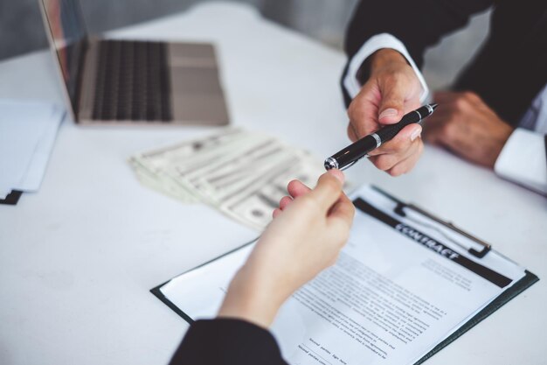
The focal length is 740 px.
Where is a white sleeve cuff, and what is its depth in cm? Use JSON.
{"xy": [370, 50], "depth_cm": 96.6}
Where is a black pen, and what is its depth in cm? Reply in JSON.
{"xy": [376, 139], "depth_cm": 76.7}
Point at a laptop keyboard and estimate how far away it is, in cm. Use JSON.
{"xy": [132, 81], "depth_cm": 101.0}
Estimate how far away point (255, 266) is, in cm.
61.8
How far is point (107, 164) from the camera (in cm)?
87.7
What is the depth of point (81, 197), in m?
0.822
